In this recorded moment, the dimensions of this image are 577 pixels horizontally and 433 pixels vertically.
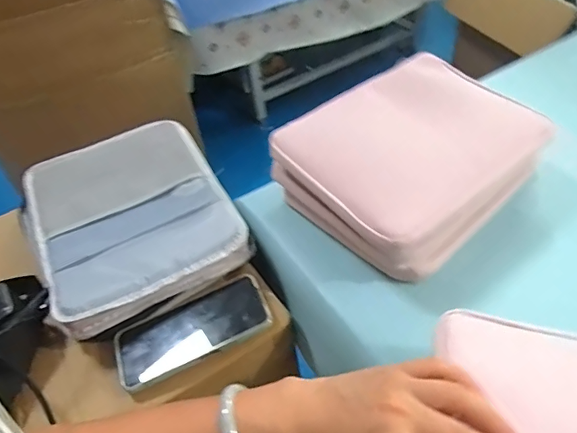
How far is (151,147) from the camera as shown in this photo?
66.0 cm

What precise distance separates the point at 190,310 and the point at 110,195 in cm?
20.5

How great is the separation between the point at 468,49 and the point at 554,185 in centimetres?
169.1

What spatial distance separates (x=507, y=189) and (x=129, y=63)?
1140mm

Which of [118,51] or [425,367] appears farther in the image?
[118,51]

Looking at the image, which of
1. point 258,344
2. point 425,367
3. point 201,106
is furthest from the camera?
point 201,106

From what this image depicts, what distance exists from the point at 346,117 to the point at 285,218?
0.486 feet

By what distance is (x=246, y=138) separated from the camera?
76.57 inches

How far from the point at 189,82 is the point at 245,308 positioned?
50.86 inches

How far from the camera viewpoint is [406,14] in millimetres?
1948

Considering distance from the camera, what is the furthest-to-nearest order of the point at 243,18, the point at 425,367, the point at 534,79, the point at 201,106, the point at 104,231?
the point at 201,106, the point at 243,18, the point at 534,79, the point at 104,231, the point at 425,367

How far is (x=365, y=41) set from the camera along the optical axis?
6.565 ft

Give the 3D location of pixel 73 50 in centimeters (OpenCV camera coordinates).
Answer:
(-55.4, -42.7, 123.3)

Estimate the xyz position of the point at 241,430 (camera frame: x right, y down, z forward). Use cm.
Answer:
(-3.5, 16.2, 35.3)

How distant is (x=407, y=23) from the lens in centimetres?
198.5

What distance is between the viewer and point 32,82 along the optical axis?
1271 millimetres

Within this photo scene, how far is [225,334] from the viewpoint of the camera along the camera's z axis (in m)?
0.49

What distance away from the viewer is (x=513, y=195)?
0.56m

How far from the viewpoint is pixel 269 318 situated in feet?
1.62

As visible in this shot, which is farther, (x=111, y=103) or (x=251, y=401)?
(x=111, y=103)

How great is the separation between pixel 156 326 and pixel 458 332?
0.32 metres

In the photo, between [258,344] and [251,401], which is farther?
[258,344]

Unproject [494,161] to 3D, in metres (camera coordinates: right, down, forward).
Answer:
(0.229, -0.061, 0.505)
